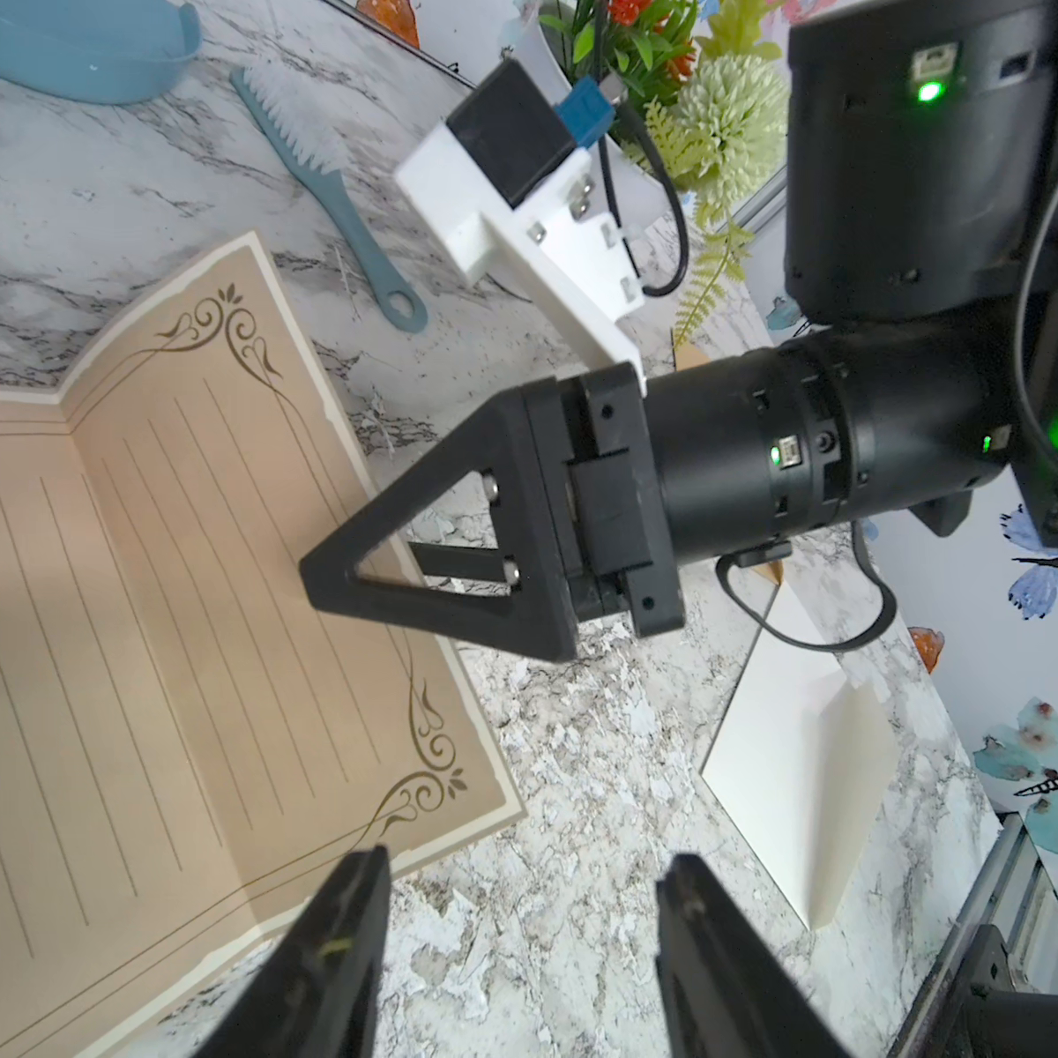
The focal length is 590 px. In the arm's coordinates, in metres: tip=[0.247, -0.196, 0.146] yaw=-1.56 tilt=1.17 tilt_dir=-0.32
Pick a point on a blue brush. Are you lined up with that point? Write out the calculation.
Blue brush: pixel (271, 90)
Going straight down, the gripper lands at: (255, 916)
Gap right in the image ≈ -0.086 m (measured in the arm's xy plane; from this camera angle, the point appears right of the landing spot)
Gap up in the image ≈ 0.363 m
Image right, in the arm's axes = (cos(yaw), sin(yaw)) = (cos(-1.56), sin(-1.56)) = (0.011, -1.000)
Image up, in the arm's axes = (-sin(yaw), cos(yaw)) = (1.000, 0.011)
Move = gap right × image right + gap up × image up = -0.086 × (0.011, -1.000) + 0.363 × (1.000, 0.011) = (0.362, 0.090) m
Target = tip + move = (0.247, -0.196) + (0.362, 0.090) = (0.609, -0.106) m
Distance to move = √(0.362² + 0.090²) = 0.373 m
Lined up (within 0.02 m)? 0.373 ≥ 0.02, so no
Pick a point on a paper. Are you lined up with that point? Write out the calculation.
Paper: pixel (35, 751)
Going straight down, the gripper lands at: (255, 916)
Gap right in the image ≈ -0.071 m
Gap up in the image ≈ 0.036 m
Image right, in the arm's axes = (cos(yaw), sin(yaw)) = (cos(-1.56), sin(-1.56)) = (0.011, -1.000)
Image up, in the arm's axes = (-sin(yaw), cos(yaw)) = (1.000, 0.011)
Move = gap right × image right + gap up × image up = -0.071 × (0.011, -1.000) + 0.036 × (1.000, 0.011) = (0.035, 0.071) m
Target = tip + move = (0.247, -0.196) + (0.035, 0.071) = (0.282, -0.125) m
Distance to move = √(0.035² + 0.071²) = 0.079 m
Lined up (within 0.02 m)? 0.079 ≥ 0.02, so no
